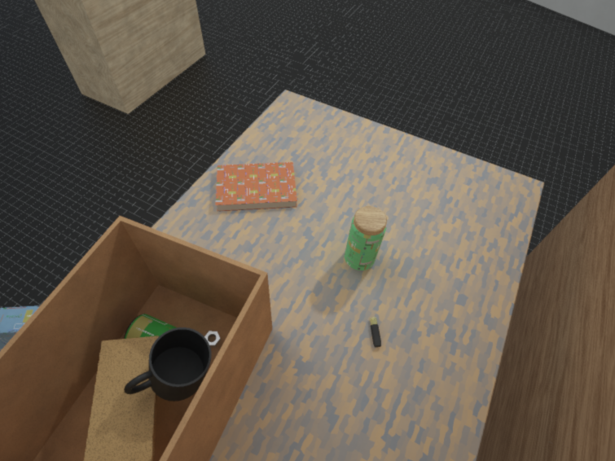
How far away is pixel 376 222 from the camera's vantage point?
0.72 meters

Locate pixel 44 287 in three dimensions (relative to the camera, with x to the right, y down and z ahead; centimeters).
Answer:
(-104.0, 22.3, 150.5)

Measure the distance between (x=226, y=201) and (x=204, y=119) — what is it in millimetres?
1410

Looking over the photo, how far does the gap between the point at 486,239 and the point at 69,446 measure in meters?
0.90

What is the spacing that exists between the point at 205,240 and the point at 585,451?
746 millimetres

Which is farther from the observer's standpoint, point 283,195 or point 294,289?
point 283,195

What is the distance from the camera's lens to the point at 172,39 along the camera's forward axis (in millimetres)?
2195

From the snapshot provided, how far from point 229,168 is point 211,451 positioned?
2.010 feet

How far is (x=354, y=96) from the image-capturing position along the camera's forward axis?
2.30 metres

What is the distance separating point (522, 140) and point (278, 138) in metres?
1.66

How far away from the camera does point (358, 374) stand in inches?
27.43

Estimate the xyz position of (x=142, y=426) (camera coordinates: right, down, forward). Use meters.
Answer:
(-0.233, 0.277, 0.540)

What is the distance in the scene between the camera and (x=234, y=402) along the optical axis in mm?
638

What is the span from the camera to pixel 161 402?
0.65 metres

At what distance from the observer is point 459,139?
211.1 cm

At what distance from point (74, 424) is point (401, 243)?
0.70m

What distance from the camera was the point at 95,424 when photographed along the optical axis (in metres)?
0.53

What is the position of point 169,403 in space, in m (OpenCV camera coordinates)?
(-0.236, 0.295, 0.651)

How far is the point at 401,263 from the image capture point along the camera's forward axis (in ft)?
2.75
